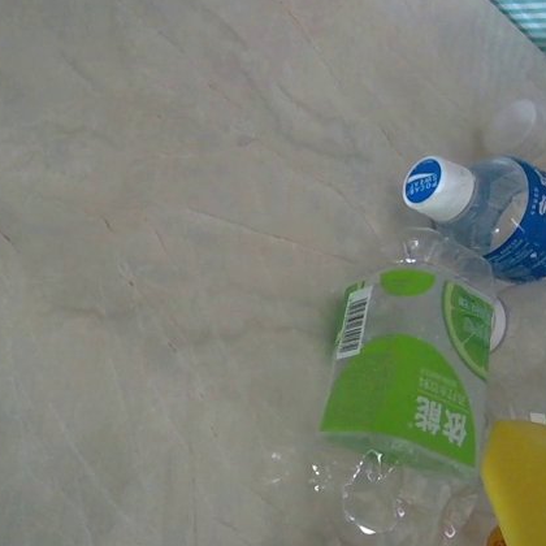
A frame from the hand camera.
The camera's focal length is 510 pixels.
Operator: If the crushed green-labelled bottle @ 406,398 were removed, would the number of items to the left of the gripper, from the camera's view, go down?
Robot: no
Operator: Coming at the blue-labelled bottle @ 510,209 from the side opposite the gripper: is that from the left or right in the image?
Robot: right
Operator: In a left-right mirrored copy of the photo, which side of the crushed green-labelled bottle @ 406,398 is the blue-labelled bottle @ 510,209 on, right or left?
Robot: left
